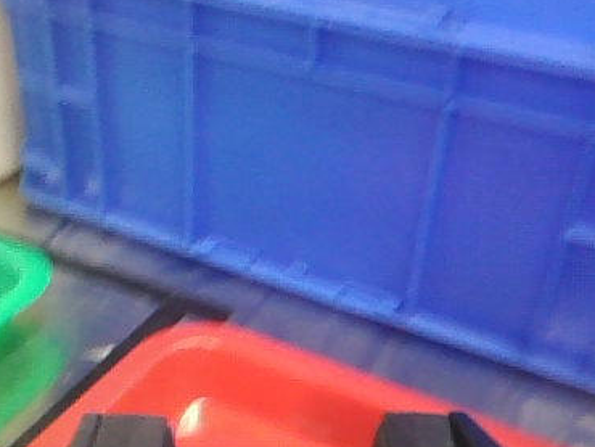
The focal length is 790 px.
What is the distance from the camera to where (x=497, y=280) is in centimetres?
39.7

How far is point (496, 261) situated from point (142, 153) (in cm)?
20.9

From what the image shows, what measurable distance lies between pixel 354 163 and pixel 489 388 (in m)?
0.13

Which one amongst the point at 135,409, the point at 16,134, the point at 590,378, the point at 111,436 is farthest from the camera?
the point at 16,134

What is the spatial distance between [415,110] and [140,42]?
0.15 meters

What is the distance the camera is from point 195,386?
1.182ft

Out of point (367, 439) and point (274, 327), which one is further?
point (274, 327)

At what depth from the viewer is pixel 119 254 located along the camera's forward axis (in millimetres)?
477

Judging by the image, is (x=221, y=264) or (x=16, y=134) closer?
(x=221, y=264)

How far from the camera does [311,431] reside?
34.8 cm

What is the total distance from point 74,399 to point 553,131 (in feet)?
0.81

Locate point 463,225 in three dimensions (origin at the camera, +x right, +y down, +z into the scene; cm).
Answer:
(8.2, 0.1, 39.2)

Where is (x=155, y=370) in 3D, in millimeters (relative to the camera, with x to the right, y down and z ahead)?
(-63, 65, 347)

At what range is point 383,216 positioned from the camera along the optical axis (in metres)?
0.41

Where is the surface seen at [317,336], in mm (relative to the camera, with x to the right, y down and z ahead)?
(11, 61, 421)

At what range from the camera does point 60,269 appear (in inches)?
18.07

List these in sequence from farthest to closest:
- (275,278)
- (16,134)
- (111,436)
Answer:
(16,134) > (275,278) > (111,436)

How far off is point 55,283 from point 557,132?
0.28m

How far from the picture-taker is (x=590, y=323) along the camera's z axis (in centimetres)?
38.4

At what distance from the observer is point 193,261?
1.560 feet

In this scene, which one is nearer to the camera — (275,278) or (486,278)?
(486,278)

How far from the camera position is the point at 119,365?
1.123 ft

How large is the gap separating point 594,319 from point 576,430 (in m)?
0.05
